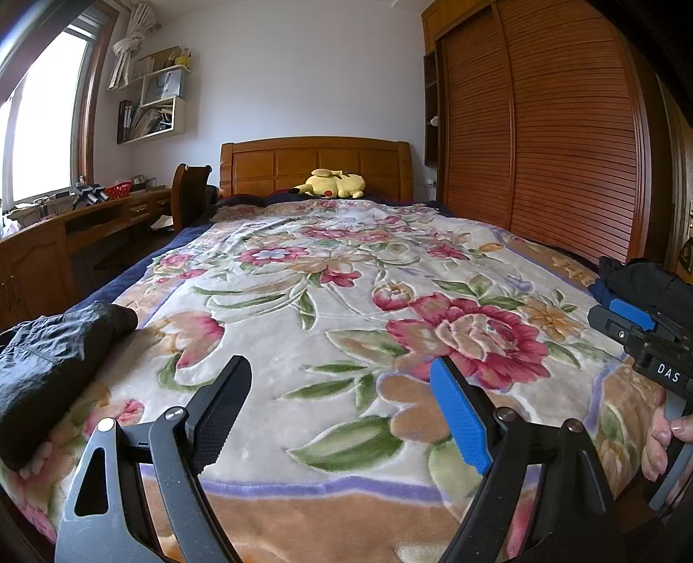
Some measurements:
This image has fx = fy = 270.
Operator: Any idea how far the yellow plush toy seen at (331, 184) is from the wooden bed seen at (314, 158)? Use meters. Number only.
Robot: 0.32
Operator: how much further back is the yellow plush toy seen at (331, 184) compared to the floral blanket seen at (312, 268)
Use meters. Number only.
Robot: 0.98
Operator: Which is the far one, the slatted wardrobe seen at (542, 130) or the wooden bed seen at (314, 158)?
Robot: wooden bed
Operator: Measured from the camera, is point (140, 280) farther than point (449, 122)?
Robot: No.
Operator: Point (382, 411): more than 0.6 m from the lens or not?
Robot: No.
